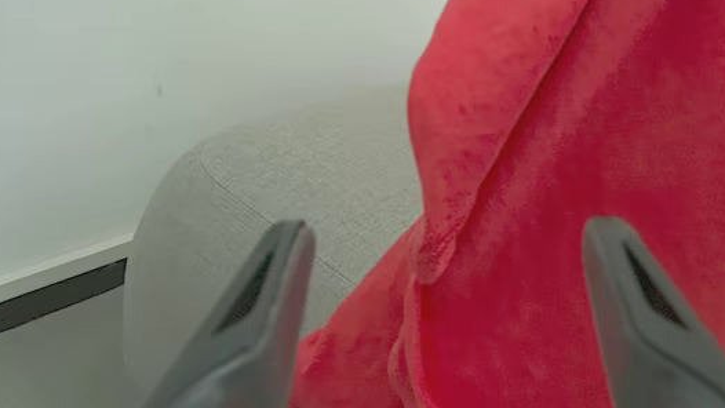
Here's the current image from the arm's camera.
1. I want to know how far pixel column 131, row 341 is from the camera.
Roughly 60.1 cm
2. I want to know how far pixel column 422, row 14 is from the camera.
Roughly 104.4 cm
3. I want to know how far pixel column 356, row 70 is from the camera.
Roughly 100.2 cm
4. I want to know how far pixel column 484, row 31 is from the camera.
Roughly 16.7 cm
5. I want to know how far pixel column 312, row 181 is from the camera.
Roughly 51.6 cm
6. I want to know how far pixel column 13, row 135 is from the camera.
Roughly 68.0 cm
